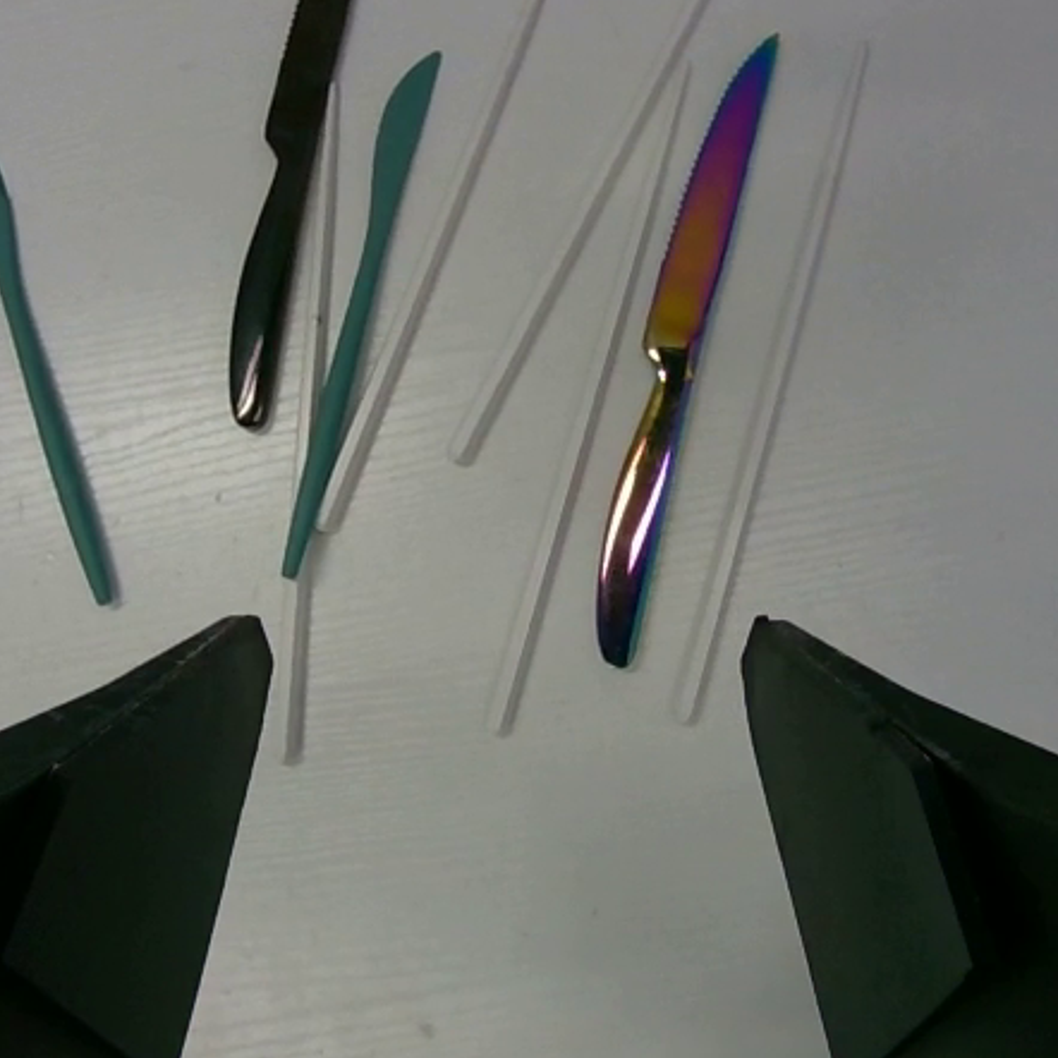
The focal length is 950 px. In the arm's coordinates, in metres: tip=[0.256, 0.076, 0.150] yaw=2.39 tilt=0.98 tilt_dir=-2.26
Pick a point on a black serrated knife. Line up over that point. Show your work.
Black serrated knife: pixel (281, 202)
Going straight down, the gripper lands at: (551, 632)
Gap right in the picture ≈ -0.091 m
Gap up in the picture ≈ 0.146 m
Picture right, in the arm's axes = (cos(yaw), sin(yaw)) = (cos(2.39), sin(2.39)) = (-0.731, 0.683)
Picture up, in the arm's axes = (-sin(yaw), cos(yaw)) = (-0.683, -0.731)
Move = gap right × picture right + gap up × picture up = -0.091 × (-0.731, 0.683) + 0.146 × (-0.683, -0.731) = (-0.033, -0.169) m
New position = tip + move = (0.256, 0.076) + (-0.033, -0.169) = (0.223, -0.093) m
Distance to move = √((-0.033)² + (-0.169)²) = 0.172 m
Lined up already (within 0.02 m)? 0.172 ≥ 0.02, so no
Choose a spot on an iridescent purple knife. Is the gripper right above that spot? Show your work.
Iridescent purple knife: pixel (676, 369)
Going straight down, the gripper lands at: (551, 632)
Gap right in the picture ≈ 0.041 m
Gap up in the picture ≈ 0.084 m
Picture right, in the arm's axes = (cos(yaw), sin(yaw)) = (cos(2.39), sin(2.39)) = (-0.731, 0.683)
Picture up, in the arm's axes = (-sin(yaw), cos(yaw)) = (-0.683, -0.731)
Move = gap right × picture right + gap up × picture up = 0.041 × (-0.731, 0.683) + 0.084 × (-0.683, -0.731) = (-0.087, -0.033) m
New position = tip + move = (0.256, 0.076) + (-0.087, -0.033) = (0.169, 0.043) m
Distance to move = √((-0.087)² + (-0.033)²) = 0.093 m
Lined up (within 0.02 m)? 0.093 ≥ 0.02, so no
